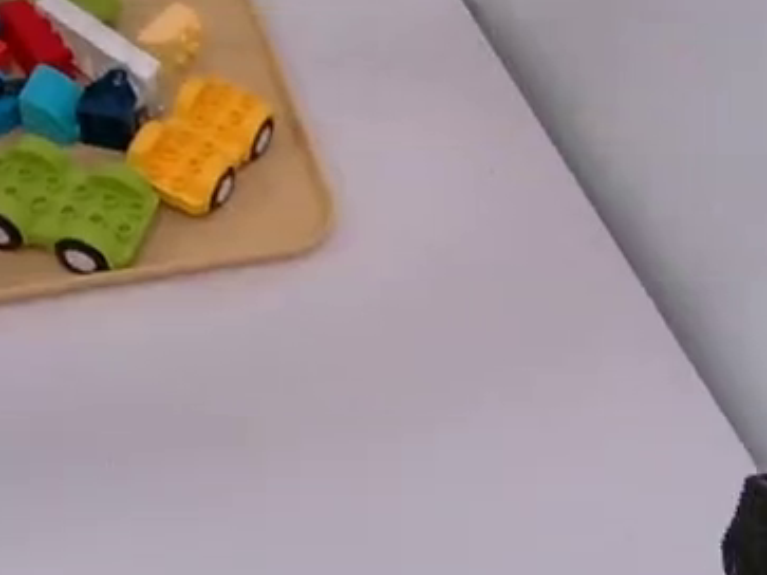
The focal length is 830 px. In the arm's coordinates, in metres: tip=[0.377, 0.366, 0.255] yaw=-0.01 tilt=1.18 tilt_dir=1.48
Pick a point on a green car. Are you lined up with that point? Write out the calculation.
Green car: at (34, 197)
Spot straight below the gripper: below the image
Gap right in the image ≈ -0.121 m
Gap up in the image ≈ 0.268 m
Image right, in the arm's axes = (cos(yaw), sin(yaw)) = (cos(-0.01), sin(-0.01)) = (1.000, -0.010)
Image up, in the arm's axes = (-sin(yaw), cos(yaw)) = (0.010, 1.000)
Move = gap right * image right + gap up * image up = -0.121 * (1.000, -0.010) + 0.268 * (0.010, 1.000) = (-0.118, 0.269) m
Target = tip + move = (0.377, 0.366) + (-0.118, 0.269) = (0.259, 0.635) m
Distance to move = sqrt((-0.118)^2 + 0.269^2) = 0.294 m
Lined up (within 0.02 m)? 0.294 >= 0.02, so no
